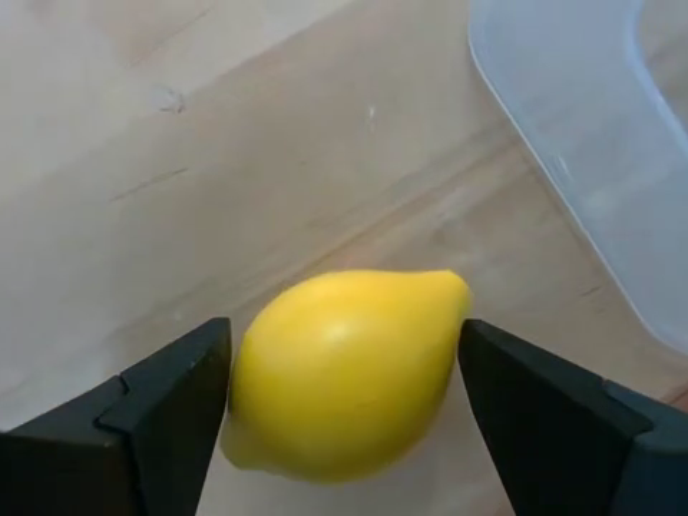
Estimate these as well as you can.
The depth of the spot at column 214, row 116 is 12.3 centimetres.
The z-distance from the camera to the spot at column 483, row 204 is 12.8 centimetres.
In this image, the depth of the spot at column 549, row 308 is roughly 12.8 centimetres.
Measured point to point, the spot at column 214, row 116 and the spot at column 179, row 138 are 1.1 centimetres apart.
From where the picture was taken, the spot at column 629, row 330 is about 13.0 centimetres away.
